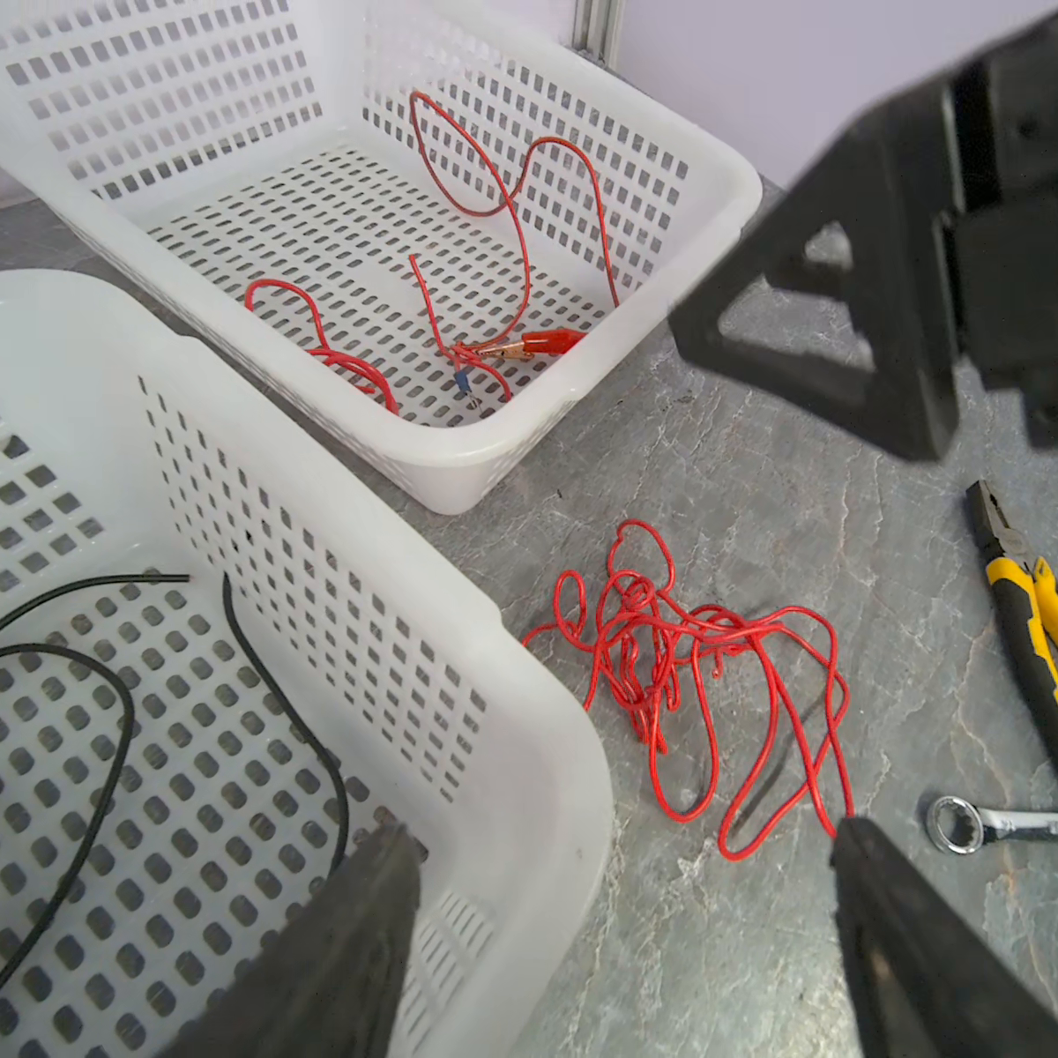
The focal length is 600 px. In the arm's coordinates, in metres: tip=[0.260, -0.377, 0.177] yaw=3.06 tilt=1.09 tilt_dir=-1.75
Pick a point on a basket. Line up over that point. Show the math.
Basket: pixel (12, 446)
Going straight down, the gripper lands at: (567, 898)
Offset right in the picture ≈ -0.198 m
Offset up in the picture ≈ 0.131 m
Picture right, in the arm's axes = (cos(yaw), sin(yaw)) = (cos(3.06), sin(3.06)) = (-0.997, 0.082)
Picture up, in the arm's axes = (-sin(yaw), cos(yaw)) = (-0.082, -0.997)
Move = offset right × picture right + offset up × picture up = -0.198 × (-0.997, 0.082) + 0.131 × (-0.082, -0.997) = (0.187, -0.147) m
Goal = tip + move = (0.260, -0.377) + (0.187, -0.147) = (0.447, -0.524) m
Distance to move = √(0.187² + (-0.147)²) = 0.238 m
Lined up before the move (within 0.02 m)? 0.238 ≥ 0.02, so no
